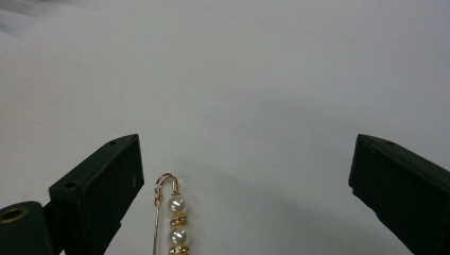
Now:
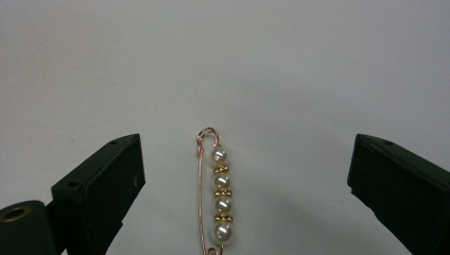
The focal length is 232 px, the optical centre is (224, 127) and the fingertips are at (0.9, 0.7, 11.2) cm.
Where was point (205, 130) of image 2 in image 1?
[162, 176]
